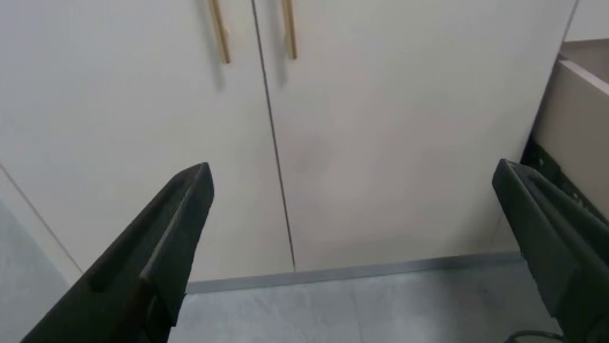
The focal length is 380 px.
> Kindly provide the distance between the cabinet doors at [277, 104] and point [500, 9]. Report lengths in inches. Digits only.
12.2
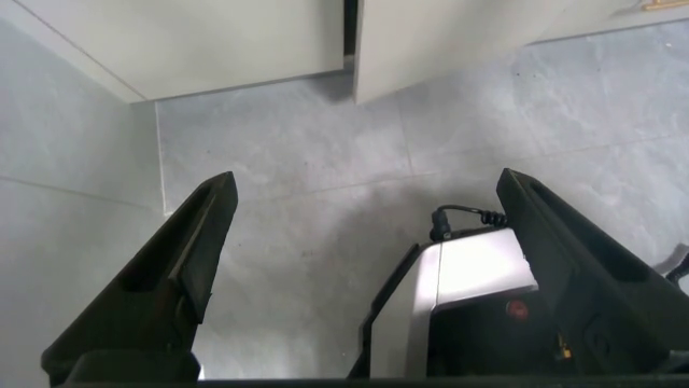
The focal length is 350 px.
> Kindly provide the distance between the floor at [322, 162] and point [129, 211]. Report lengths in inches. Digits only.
15.5
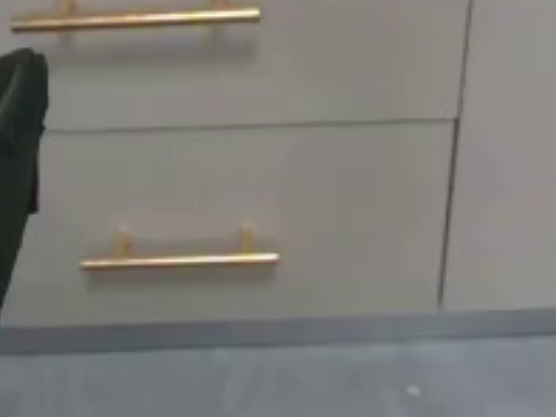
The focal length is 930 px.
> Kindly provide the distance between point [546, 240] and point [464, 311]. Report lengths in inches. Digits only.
4.0
